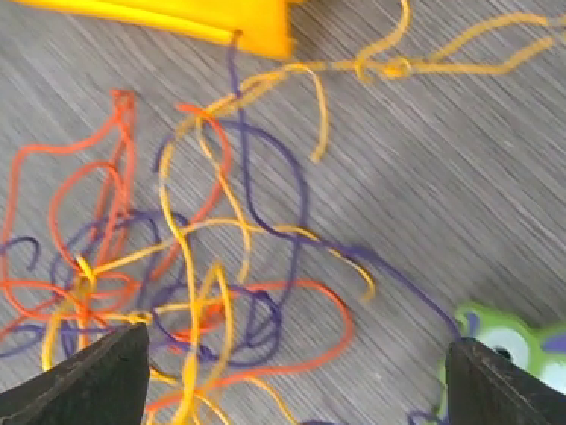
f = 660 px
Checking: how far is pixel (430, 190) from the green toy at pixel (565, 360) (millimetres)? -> 75
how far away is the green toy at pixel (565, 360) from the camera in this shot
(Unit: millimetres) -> 204
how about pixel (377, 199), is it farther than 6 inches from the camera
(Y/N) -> Y
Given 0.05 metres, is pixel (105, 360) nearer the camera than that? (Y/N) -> N
